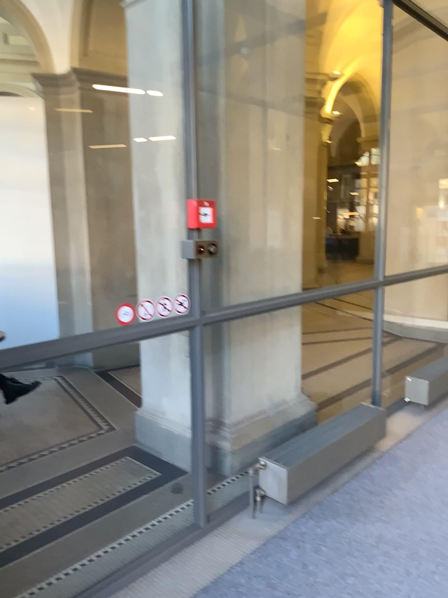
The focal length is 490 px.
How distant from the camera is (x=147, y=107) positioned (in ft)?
10.5

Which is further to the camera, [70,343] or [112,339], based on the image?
[112,339]

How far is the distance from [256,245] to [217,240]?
398 mm

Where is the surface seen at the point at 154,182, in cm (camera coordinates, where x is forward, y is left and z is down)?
(325, 45, -72)

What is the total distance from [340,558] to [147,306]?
4.98 feet

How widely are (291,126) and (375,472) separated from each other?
2423 mm

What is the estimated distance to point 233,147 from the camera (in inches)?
124

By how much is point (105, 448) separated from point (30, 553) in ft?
3.86

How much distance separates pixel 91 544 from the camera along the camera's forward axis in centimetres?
252

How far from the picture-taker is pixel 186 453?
3225 millimetres

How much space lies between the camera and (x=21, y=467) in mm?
3318

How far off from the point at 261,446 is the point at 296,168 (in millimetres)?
2011

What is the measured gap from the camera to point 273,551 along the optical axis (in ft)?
7.95

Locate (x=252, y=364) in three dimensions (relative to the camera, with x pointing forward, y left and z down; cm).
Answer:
(347, -20, 50)

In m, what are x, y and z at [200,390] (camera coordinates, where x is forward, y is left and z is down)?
(2.59, 0.12, 0.51)

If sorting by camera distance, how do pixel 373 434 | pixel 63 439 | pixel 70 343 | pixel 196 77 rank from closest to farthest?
pixel 70 343
pixel 196 77
pixel 373 434
pixel 63 439

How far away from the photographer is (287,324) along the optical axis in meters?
3.72

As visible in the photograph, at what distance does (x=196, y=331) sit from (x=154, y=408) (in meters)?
1.32

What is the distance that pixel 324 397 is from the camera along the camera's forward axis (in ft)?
14.6

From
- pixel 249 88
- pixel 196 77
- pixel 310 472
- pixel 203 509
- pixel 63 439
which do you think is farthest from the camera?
pixel 63 439

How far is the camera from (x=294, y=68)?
3.49m

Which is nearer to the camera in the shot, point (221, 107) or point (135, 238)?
point (221, 107)

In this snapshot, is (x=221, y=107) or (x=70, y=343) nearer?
(x=70, y=343)
